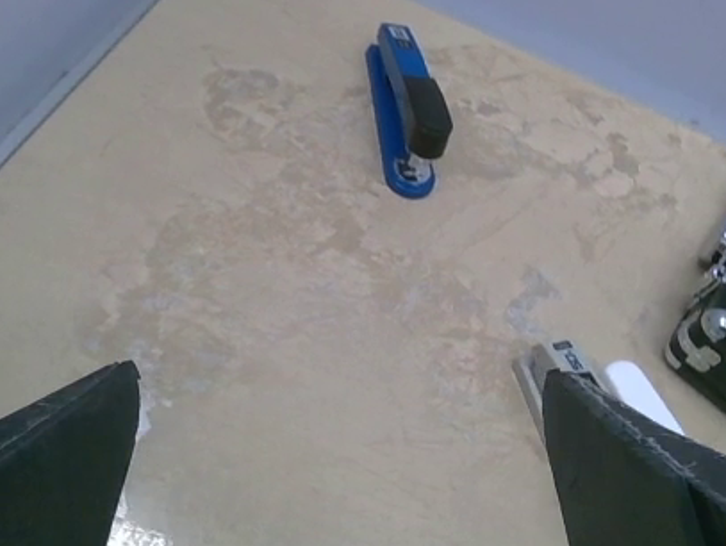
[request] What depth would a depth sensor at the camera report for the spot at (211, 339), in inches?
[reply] ~16.1 in
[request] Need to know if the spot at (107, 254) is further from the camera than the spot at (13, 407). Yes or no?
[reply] yes
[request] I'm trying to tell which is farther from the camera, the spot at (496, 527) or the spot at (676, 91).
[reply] the spot at (676, 91)
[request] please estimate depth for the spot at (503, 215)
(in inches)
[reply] ~20.4 in
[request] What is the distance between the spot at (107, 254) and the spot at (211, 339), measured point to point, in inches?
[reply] ~3.3 in
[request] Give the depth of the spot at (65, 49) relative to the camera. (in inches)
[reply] ~20.3 in
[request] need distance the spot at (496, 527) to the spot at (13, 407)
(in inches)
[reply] ~10.6 in
